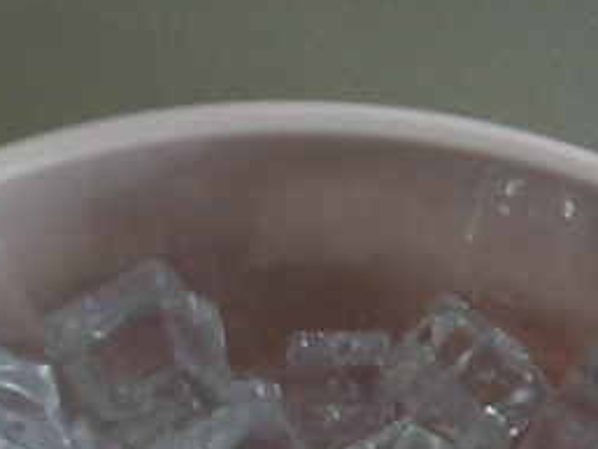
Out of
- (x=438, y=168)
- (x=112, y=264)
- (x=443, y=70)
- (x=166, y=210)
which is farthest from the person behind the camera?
(x=443, y=70)

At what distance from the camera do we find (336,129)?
0.12 metres

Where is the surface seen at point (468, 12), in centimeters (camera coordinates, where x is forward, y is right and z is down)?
(22.0, 3.3, -4.2)

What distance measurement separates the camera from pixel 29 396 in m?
0.17

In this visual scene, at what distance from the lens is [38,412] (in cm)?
17.1

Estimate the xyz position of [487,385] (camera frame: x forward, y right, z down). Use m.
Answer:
(0.175, 0.030, 0.026)

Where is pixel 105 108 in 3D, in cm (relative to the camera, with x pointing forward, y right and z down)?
(21.6, -3.9, -2.3)

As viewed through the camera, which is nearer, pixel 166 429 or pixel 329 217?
pixel 329 217

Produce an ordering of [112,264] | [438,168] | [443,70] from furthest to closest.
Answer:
[443,70] → [112,264] → [438,168]

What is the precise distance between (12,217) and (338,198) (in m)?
0.04

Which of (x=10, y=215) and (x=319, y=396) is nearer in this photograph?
(x=10, y=215)

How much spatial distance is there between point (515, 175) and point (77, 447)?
87 millimetres

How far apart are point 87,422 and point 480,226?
7.3 centimetres

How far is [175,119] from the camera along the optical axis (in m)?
0.12

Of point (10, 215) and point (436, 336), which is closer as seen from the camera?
point (10, 215)

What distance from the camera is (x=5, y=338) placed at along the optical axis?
6.76 inches

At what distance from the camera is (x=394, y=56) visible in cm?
21.9

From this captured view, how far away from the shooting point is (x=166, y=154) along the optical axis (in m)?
0.12

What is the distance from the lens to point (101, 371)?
17.4 cm

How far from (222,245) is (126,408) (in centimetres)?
3.2

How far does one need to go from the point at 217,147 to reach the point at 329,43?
0.10 m

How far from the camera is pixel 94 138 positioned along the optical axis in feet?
0.39

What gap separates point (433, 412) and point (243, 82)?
0.08 metres
